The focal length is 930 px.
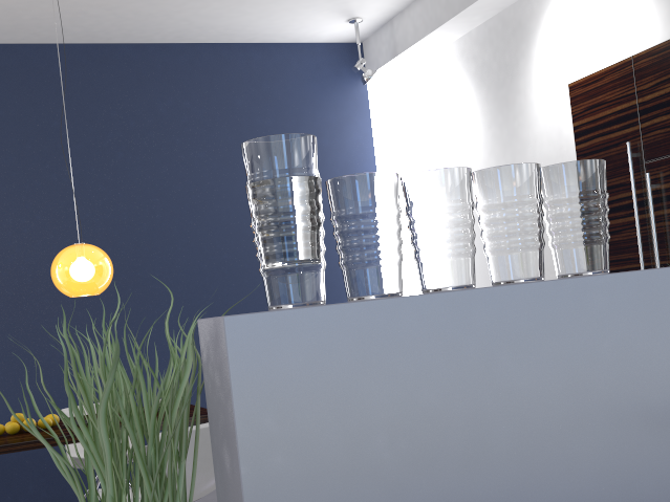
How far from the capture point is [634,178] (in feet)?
17.3

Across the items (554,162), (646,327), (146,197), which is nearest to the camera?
(646,327)

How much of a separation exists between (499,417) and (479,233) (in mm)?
6208

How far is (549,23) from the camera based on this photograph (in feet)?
19.7

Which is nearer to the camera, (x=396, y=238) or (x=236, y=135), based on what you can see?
(x=396, y=238)

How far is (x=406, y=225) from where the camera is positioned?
321 inches

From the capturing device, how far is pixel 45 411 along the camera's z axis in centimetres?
676

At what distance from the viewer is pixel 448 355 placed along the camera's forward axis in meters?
0.87

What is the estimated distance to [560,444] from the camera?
2.96 feet

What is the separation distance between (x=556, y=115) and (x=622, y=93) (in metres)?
0.72

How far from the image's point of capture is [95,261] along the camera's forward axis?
5360mm

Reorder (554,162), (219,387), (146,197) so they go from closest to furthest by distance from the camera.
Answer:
(219,387) < (554,162) < (146,197)

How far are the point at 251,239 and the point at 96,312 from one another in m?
1.34

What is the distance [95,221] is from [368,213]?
6.43 m

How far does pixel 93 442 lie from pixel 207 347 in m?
0.17

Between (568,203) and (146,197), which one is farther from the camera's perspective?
(146,197)

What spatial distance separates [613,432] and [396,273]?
277mm

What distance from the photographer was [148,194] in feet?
23.6

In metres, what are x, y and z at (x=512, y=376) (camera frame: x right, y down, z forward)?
(0.17, 0.12, 0.89)

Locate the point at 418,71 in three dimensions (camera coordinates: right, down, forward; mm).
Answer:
(688, -1467, 7723)

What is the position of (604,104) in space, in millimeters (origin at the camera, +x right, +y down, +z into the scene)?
(1568, -851, 5479)

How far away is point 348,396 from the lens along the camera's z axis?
2.72ft

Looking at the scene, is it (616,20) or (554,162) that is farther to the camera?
(554,162)
